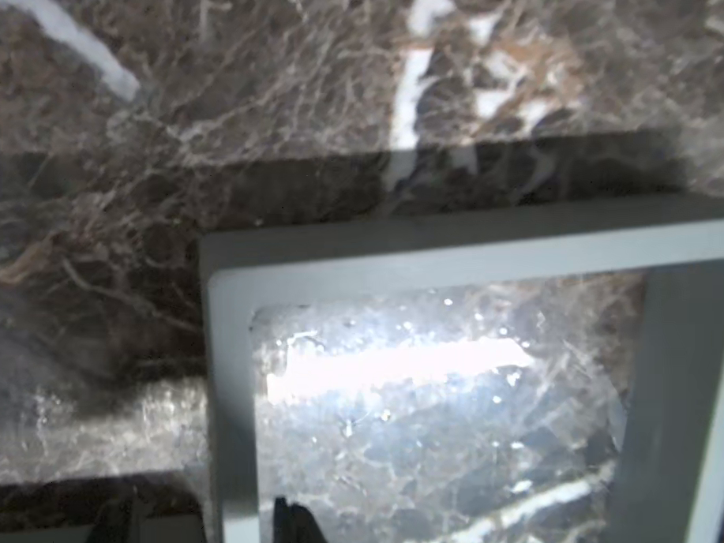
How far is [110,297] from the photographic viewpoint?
98 mm

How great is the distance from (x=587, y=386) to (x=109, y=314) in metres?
0.11

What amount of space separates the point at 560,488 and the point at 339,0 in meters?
0.12

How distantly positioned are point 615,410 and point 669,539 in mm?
27

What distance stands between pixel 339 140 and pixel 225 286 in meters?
0.04

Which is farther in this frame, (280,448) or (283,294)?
(280,448)

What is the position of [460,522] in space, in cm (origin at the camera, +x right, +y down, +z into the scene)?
(2.2, 5.8, 14.8)

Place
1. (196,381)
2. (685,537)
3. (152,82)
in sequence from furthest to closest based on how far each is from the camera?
(685,537) → (196,381) → (152,82)

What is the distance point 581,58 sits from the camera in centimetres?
11.7

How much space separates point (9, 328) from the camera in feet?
0.30

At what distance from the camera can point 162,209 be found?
9.6 cm

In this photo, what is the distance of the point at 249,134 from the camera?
0.321 ft

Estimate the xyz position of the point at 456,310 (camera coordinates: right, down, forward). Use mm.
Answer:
(19, 7, 127)

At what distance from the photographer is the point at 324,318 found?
11.6 centimetres

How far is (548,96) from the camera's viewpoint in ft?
0.39

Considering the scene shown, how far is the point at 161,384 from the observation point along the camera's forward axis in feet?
0.35

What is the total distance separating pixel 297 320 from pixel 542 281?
5.5 cm

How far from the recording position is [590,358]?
0.14 m

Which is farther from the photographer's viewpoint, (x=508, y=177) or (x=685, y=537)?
(x=685, y=537)

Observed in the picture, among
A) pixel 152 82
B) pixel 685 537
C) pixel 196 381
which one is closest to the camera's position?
pixel 152 82

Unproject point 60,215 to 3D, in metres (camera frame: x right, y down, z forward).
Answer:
(-0.056, -0.010, 0.089)

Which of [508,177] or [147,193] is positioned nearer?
[147,193]

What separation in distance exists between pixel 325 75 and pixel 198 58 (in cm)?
2.4
